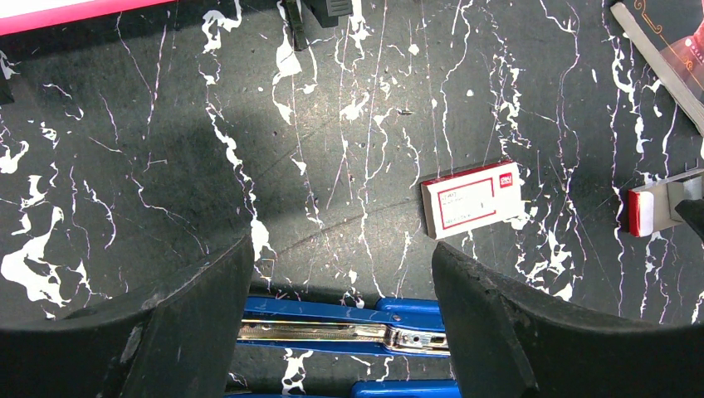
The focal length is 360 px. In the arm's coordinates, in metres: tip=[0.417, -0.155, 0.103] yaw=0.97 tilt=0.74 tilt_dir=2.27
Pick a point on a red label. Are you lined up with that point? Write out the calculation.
Red label: at (506, 177)
Spot straight below the gripper: (309, 208)
Offset right in the image ~ 0.134 m
Offset up in the image ~ 0.019 m
Image right, in the arm's axes = (cos(yaw), sin(yaw)) = (cos(0.97), sin(0.97)) = (0.565, 0.825)
Image up, in the arm's axes = (-sin(yaw), cos(yaw)) = (-0.825, 0.565)
Move = offset right * image right + offset up * image up = 0.134 * (0.565, 0.825) + 0.019 * (-0.825, 0.565) = (0.060, 0.121) m
New position = tip + move = (0.417, -0.155) + (0.060, 0.121) = (0.477, -0.034) m
Distance to move = sqrt(0.060**2 + 0.121**2) = 0.135 m
Lined up (within 0.02 m)? 0.135 >= 0.02, so no
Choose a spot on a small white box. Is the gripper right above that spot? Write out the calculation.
Small white box: at (470, 198)
Spot straight below the gripper: (309, 208)
Offset right in the image ~ 0.107 m
Offset up in the image ~ 0.005 m
Image right, in the arm's axes = (cos(yaw), sin(yaw)) = (cos(0.97), sin(0.97)) = (0.565, 0.825)
Image up, in the arm's axes = (-sin(yaw), cos(yaw)) = (-0.825, 0.565)
Move = offset right * image right + offset up * image up = 0.107 * (0.565, 0.825) + 0.005 * (-0.825, 0.565) = (0.056, 0.091) m
New position = tip + move = (0.417, -0.155) + (0.056, 0.091) = (0.473, -0.064) m
Distance to move = sqrt(0.056**2 + 0.091**2) = 0.107 m
Lined up (within 0.02 m)? 0.107 >= 0.02, so no
